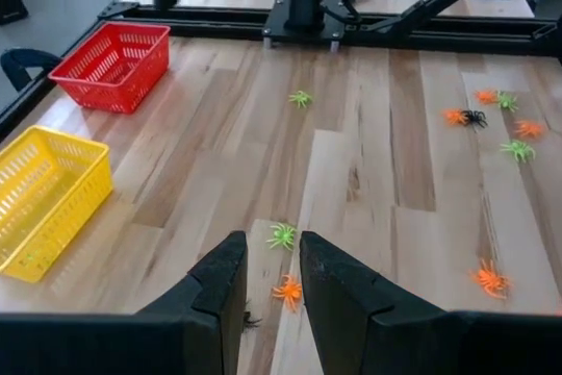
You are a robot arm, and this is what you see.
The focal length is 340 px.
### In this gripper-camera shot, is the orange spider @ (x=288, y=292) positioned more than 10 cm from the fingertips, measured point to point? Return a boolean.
true

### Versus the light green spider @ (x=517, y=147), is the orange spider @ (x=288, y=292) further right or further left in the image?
left

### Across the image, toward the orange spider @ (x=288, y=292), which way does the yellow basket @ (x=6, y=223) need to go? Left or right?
right

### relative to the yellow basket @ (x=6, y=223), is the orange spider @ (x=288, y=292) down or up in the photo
down

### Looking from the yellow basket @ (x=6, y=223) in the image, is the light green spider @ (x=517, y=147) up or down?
up

